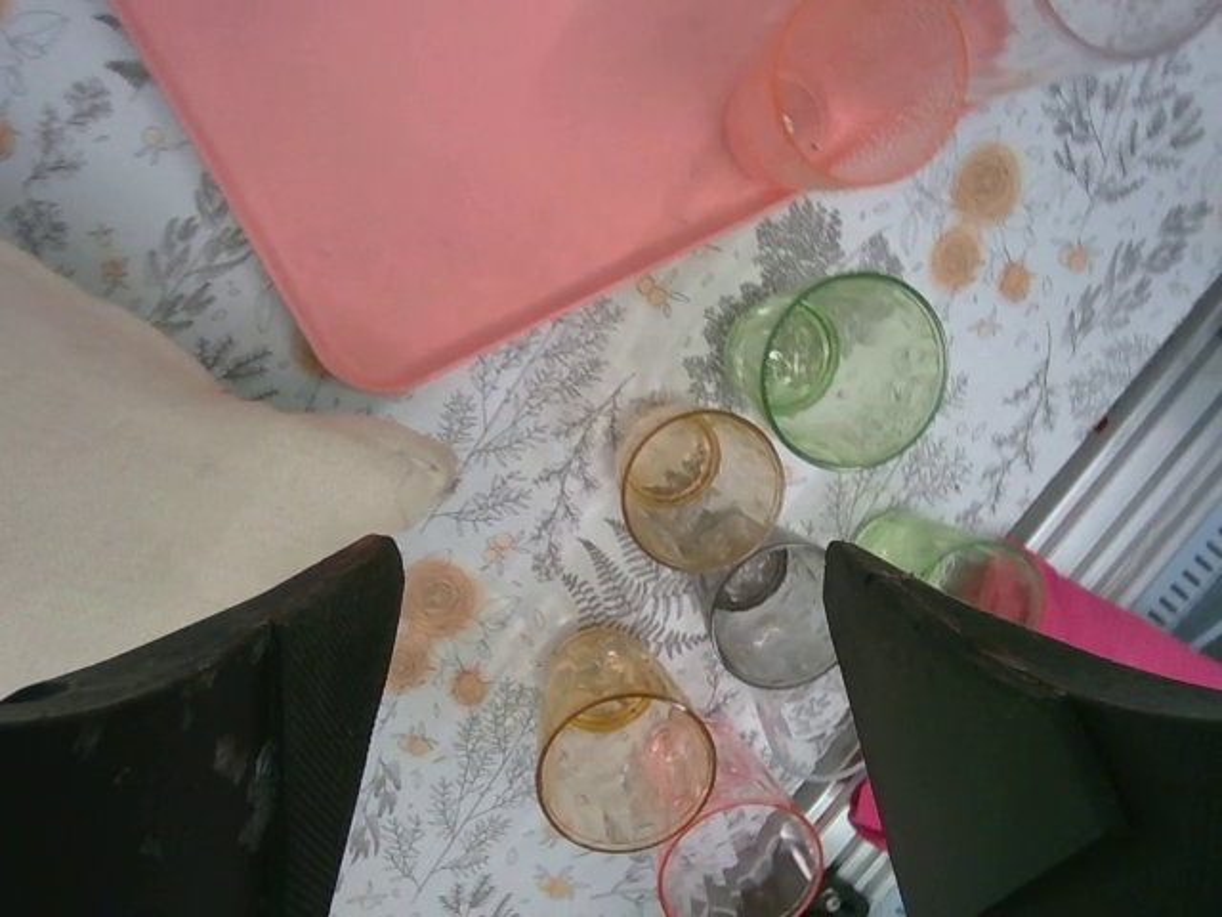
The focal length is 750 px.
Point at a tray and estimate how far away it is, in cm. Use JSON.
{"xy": [443, 172], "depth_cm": 35.1}
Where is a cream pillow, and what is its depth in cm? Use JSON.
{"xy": [163, 497], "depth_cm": 25.4}
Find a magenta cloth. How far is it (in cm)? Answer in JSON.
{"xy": [1079, 619], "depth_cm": 41.4}
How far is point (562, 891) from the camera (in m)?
0.455
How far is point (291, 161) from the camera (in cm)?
34.0
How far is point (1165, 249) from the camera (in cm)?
41.6
